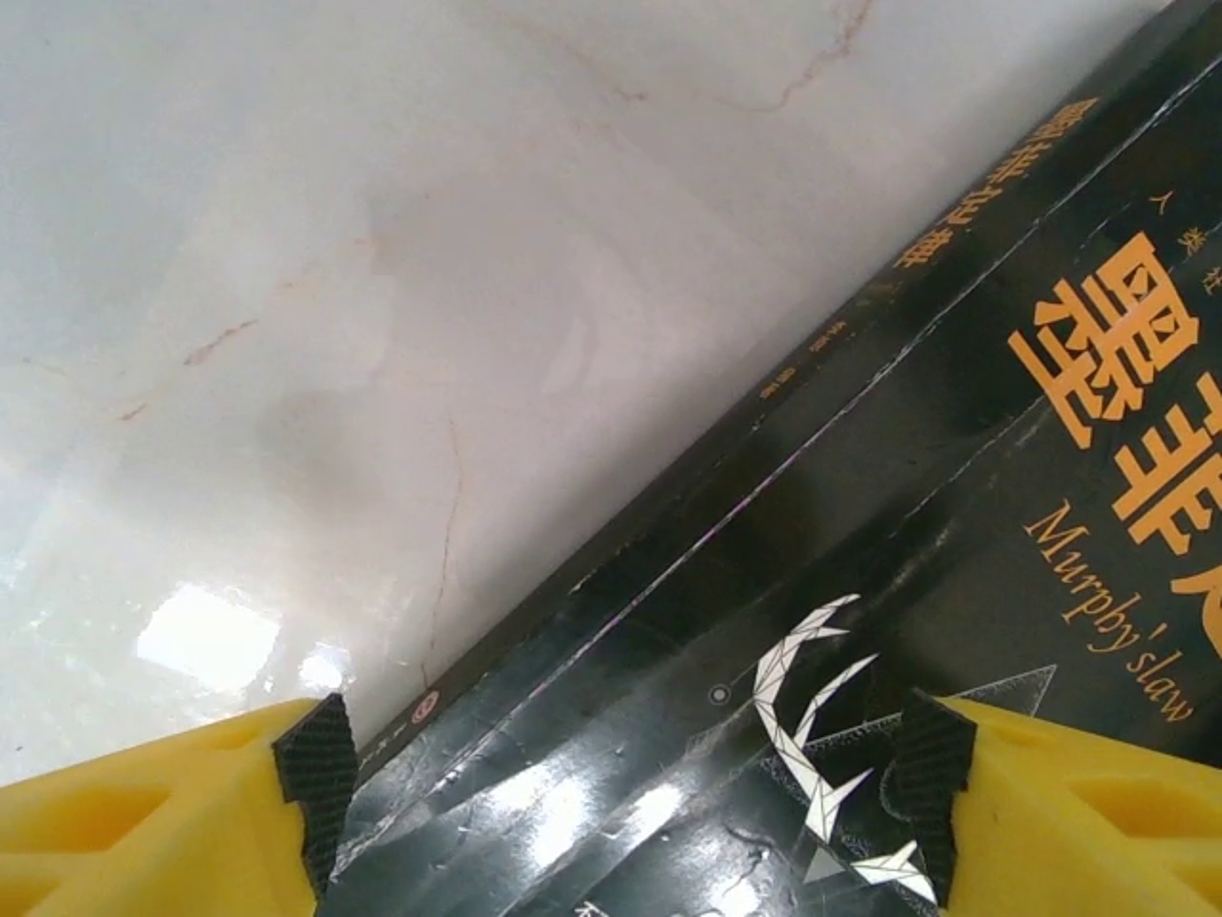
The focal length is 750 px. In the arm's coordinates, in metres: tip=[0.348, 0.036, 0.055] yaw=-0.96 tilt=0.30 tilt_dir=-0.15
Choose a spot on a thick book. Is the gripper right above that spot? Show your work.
Thick book: at (961, 497)
Where the gripper would land: (593, 651)
Gap right in the picture ≈ 0.060 m
Gap up in the picture ≈ 0.021 m
Picture right, in the arm's axes = (cos(yaw), sin(yaw)) = (cos(-0.96), sin(-0.96)) = (0.574, -0.819)
Picture up, in the arm's axes = (-sin(yaw), cos(yaw)) = (0.819, 0.574)
Move = gap right · picture right + gap up · picture up = 0.060 · (0.574, -0.819) + 0.021 · (0.819, 0.574) = (0.052, -0.037) m
Target = tip + move = (0.348, 0.036) + (0.052, -0.037) = (0.400, -0.001) m
Distance to move = √(0.052² + (-0.037)²) = 0.064 m
Lined up (within 0.02 m)? 0.064 ≥ 0.02, so no
